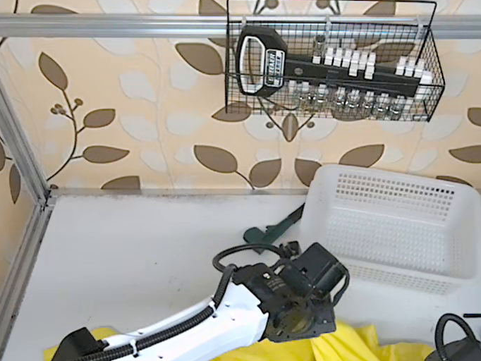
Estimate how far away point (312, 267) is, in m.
0.652
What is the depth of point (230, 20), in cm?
91.3
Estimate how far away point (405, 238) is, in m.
1.139
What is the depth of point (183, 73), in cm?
102.3
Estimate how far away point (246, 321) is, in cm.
56.2
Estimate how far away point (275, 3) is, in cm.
91.8
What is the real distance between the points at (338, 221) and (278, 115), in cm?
27.2
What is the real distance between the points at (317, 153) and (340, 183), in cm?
8.9
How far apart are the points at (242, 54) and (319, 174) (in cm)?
35.2
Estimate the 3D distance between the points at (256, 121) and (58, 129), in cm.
43.2
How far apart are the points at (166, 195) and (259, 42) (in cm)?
50.6
